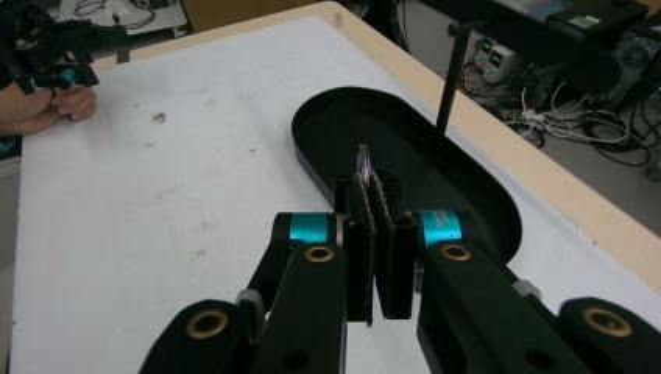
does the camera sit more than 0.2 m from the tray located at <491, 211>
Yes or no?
yes
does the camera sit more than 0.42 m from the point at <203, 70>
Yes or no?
yes
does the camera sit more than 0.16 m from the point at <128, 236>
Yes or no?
yes
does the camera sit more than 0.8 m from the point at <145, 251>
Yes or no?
no
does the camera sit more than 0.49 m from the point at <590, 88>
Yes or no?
no
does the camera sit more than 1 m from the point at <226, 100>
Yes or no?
no
